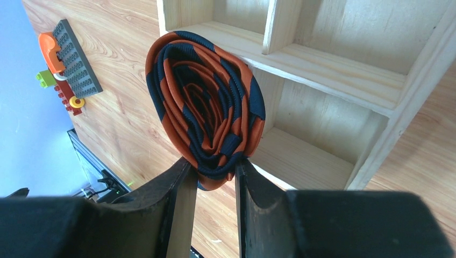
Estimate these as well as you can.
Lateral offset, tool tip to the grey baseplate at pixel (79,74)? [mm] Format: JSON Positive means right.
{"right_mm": -267}

